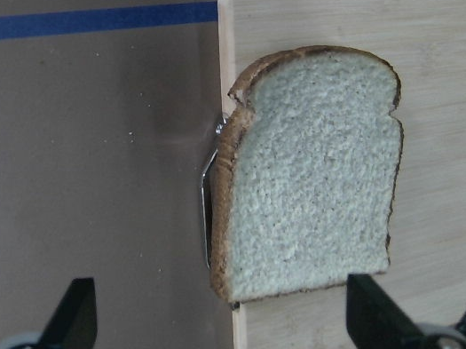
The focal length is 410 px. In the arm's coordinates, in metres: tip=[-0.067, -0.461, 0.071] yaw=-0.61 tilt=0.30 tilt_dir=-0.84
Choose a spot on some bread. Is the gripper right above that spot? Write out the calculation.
Bread: at (311, 142)
Going straight down, the gripper lands at: (170, 217)
Offset right in the picture ≈ 0.070 m
Offset up in the picture ≈ 0.043 m
Picture right, in the arm's axes = (cos(yaw), sin(yaw)) = (cos(-0.61), sin(-0.61)) = (0.820, -0.573)
Picture up, in the arm's axes = (-sin(yaw), cos(yaw)) = (0.573, 0.820)
Move = offset right × picture right + offset up × picture up = 0.070 × (0.820, -0.573) + 0.043 × (0.573, 0.820) = (0.082, -0.005) m
Target = tip + move = (-0.067, -0.461) + (0.082, -0.005) = (0.015, -0.466) m
Length of the move = √(0.082² + (-0.005)²) = 0.082 m
Lined up (within 0.02 m)? 0.082 ≥ 0.02, so no
